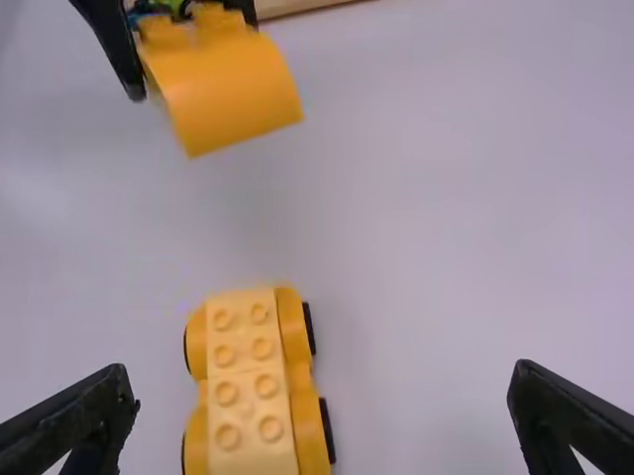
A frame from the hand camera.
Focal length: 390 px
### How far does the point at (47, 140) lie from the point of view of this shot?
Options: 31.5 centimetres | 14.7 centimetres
31.5 centimetres

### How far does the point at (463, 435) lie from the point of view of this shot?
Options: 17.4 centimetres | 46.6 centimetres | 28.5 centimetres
17.4 centimetres

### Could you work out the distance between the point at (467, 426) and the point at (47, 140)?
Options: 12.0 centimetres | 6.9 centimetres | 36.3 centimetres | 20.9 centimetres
36.3 centimetres

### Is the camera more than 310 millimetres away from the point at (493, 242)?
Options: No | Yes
No

